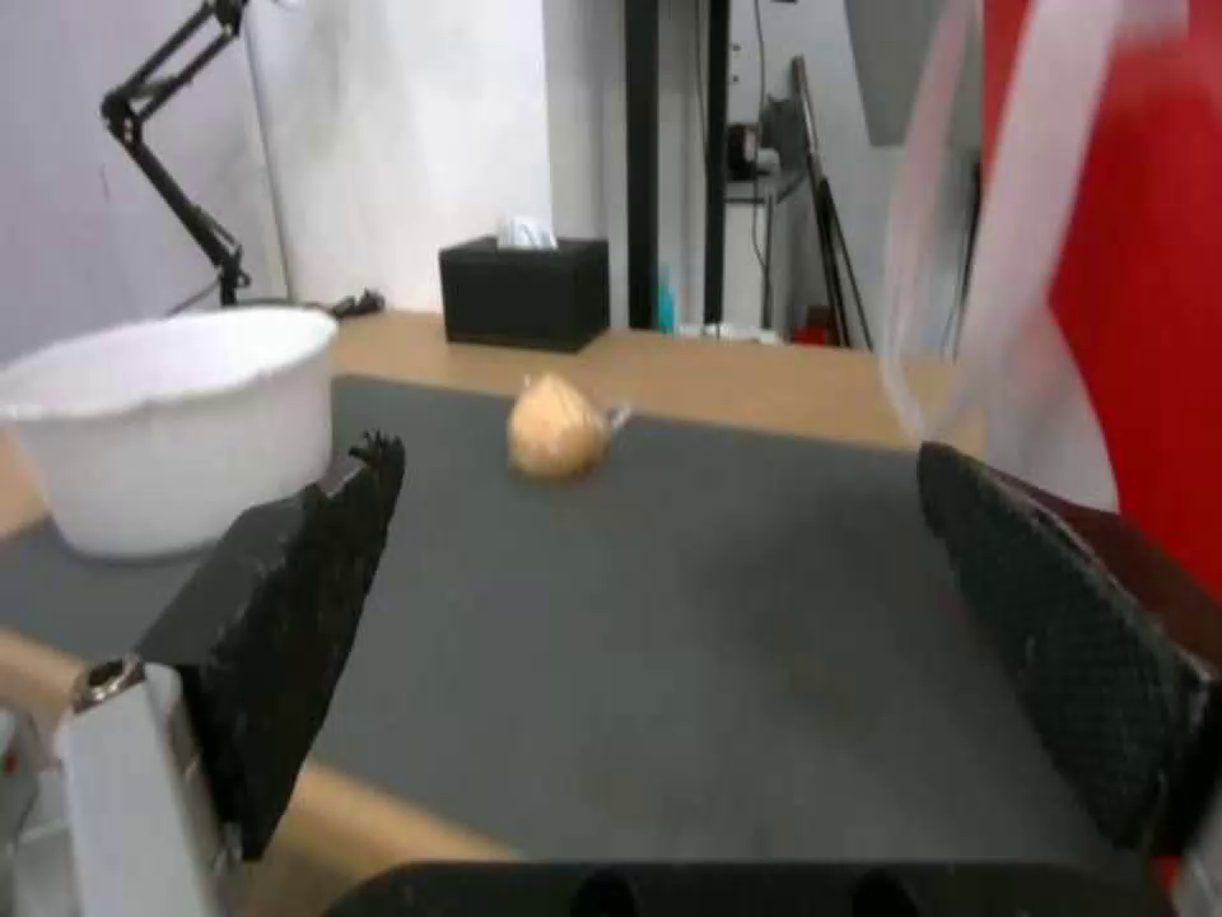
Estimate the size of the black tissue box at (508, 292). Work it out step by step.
Physical span: about 22.6 cm
Edges: (443, 290), (609, 296)
Span in pixels = sqrt((609 - 443)^2 + (296 - 290)^2) = 166 px
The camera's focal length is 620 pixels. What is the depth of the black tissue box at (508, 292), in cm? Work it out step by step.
Distance from the camera = focal length * physical span / span in pixels = 620 * 22.6 / 166 = 84.4 cm
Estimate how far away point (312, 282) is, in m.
1.103
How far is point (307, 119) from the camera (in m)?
1.014
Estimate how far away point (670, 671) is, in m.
0.343
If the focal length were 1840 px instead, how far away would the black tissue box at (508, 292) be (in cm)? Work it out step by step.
Distance from the camera = focal length * physical span / span in pixels = 1840 * 22.6 / 166 = 250.5 cm
